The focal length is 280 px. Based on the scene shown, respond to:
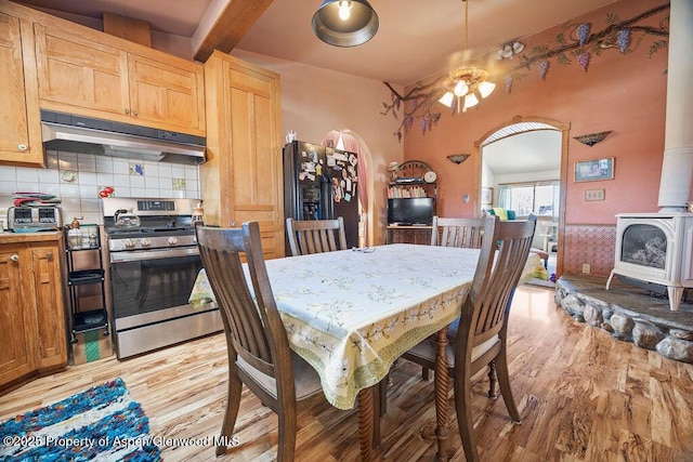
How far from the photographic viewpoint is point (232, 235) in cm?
79

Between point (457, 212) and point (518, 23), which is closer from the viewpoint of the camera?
point (518, 23)

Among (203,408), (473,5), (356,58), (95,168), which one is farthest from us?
(356,58)

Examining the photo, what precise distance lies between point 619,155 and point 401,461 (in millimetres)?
3888

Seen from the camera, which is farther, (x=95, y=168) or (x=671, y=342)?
(x=95, y=168)

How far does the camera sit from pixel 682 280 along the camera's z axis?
2166 mm

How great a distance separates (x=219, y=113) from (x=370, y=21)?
153 centimetres

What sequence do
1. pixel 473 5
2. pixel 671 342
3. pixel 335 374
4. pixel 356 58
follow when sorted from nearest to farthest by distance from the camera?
pixel 335 374 < pixel 671 342 < pixel 473 5 < pixel 356 58

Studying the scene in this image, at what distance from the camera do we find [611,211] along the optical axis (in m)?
3.19

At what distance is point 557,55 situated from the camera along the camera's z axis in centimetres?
345

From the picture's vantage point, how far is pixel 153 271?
209cm

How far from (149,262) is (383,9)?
3.15m

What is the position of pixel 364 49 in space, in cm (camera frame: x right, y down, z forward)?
(23, -230, 352)

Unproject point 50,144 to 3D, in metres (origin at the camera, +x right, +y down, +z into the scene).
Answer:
(-2.18, -0.64, 2.06)

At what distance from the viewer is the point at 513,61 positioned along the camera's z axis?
3.77m

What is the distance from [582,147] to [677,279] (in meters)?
1.85

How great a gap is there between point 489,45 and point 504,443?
14.5 ft

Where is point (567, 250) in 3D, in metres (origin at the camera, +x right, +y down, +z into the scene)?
(2.76, 0.24, 3.48)

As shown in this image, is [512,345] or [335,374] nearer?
[335,374]

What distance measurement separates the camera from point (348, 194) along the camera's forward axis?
3.45 metres

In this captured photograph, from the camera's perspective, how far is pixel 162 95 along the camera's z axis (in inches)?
92.1

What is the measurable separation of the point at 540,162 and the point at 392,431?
8503 millimetres

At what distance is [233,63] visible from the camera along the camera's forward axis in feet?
8.19
